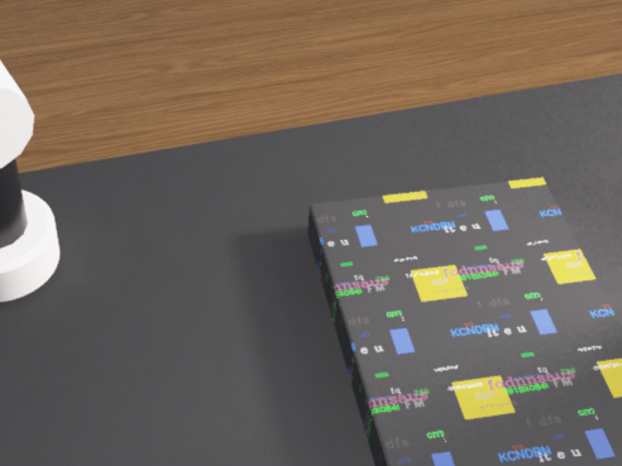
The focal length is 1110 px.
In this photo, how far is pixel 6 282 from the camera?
2.320 ft

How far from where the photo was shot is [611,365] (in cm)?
67.3

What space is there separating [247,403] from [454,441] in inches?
5.09

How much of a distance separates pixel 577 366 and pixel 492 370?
0.170 ft

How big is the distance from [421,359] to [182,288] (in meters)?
0.172

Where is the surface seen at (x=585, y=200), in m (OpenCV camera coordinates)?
(0.201, -0.024, 0.818)

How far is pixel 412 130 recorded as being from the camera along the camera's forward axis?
86.4 centimetres

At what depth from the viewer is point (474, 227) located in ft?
2.462

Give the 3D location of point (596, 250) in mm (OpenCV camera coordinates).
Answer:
(199, 12, 782)

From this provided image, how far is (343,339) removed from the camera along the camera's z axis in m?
0.699

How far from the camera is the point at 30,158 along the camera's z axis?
1.938 metres

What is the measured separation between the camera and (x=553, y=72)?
7.150 feet

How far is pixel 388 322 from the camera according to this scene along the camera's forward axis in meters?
0.688
